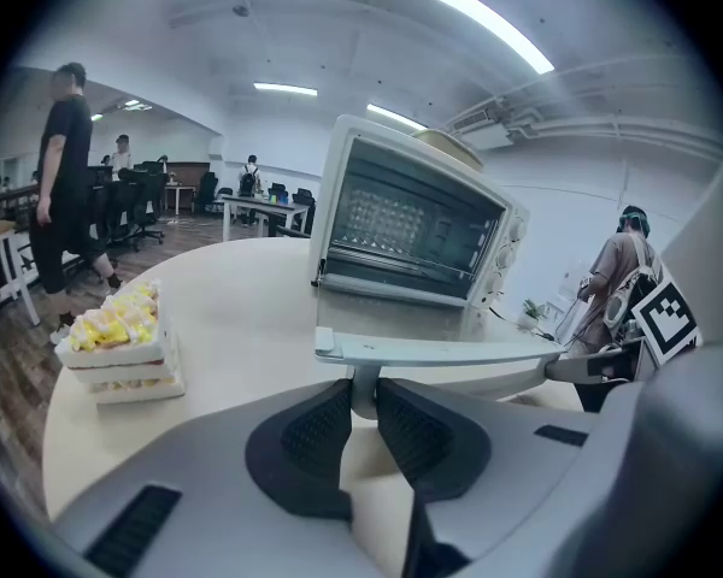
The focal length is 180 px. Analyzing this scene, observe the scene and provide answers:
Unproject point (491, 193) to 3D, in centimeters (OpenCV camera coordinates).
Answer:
(23.2, -17.3, 26.6)

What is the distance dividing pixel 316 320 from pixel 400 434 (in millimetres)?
178

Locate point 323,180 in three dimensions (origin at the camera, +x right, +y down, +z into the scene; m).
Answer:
(-0.051, -0.147, 0.222)

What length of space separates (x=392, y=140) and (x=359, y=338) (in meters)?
0.262

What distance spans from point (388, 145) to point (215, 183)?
16.947 feet

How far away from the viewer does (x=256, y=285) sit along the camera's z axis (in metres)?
0.272

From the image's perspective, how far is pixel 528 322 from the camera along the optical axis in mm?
387

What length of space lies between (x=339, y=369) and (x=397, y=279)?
0.748 ft

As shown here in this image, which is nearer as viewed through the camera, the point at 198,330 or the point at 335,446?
the point at 335,446

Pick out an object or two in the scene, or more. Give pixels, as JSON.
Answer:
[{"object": "stiff handle", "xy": [453, 351]}]

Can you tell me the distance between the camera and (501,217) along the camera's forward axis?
29.7cm

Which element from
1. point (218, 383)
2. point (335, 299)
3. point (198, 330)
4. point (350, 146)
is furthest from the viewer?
point (335, 299)

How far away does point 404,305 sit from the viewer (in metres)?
0.347

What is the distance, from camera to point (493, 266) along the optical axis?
332 millimetres

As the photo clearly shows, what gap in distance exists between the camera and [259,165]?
3382mm

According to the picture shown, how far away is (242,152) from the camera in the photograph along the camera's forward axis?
315.0 centimetres

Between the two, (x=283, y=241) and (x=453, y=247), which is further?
(x=283, y=241)

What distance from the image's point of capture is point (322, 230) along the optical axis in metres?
0.251
